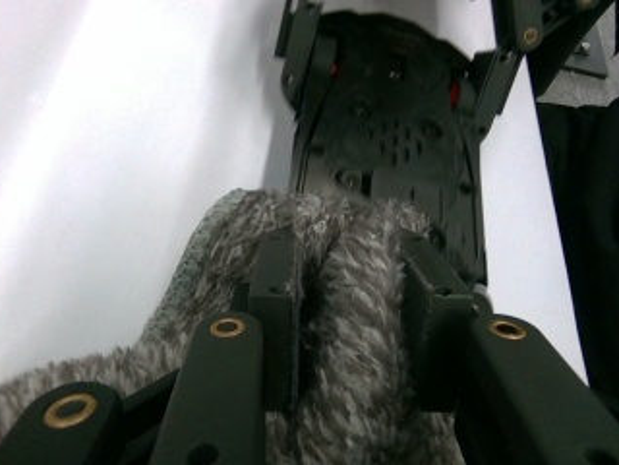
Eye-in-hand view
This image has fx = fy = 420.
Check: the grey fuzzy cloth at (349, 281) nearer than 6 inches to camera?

yes

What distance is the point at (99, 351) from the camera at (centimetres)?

13.5 centimetres

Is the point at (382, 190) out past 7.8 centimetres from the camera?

yes

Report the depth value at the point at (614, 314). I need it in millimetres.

238 millimetres

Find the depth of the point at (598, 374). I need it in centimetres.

24.7 centimetres

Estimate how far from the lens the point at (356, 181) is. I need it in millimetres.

143 millimetres

